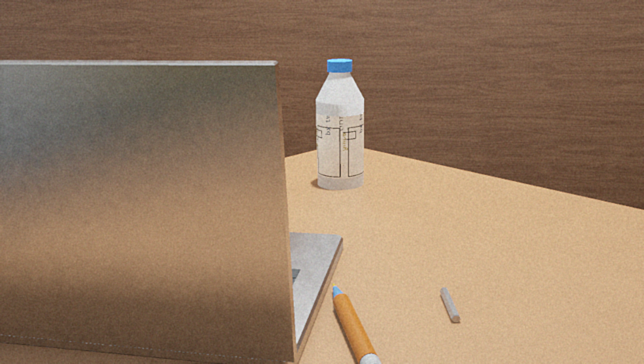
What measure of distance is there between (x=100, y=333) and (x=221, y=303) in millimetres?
94

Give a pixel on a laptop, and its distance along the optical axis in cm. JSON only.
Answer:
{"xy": [153, 212], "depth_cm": 37.1}

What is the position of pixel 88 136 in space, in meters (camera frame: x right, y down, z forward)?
(-0.136, -0.027, 0.359)

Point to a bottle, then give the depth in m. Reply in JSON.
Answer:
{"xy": [339, 130], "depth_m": 0.743}

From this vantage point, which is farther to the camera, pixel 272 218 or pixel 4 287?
pixel 4 287

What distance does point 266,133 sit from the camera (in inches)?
13.27

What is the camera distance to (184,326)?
40.0cm

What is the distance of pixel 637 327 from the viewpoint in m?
0.445

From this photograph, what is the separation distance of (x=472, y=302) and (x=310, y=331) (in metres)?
0.133

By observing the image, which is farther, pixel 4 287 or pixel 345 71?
pixel 345 71

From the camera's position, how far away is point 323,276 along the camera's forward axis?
0.506 metres

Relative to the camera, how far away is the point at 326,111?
0.742 meters

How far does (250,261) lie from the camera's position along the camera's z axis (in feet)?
1.219

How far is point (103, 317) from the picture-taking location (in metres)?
0.410

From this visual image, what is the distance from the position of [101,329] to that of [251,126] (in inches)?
7.36

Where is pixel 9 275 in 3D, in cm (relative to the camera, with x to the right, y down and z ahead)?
(-20.9, 6.3, 41.1)

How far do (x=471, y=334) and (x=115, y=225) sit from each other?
255mm

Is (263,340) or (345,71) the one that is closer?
(263,340)

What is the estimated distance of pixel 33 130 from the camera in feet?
1.194
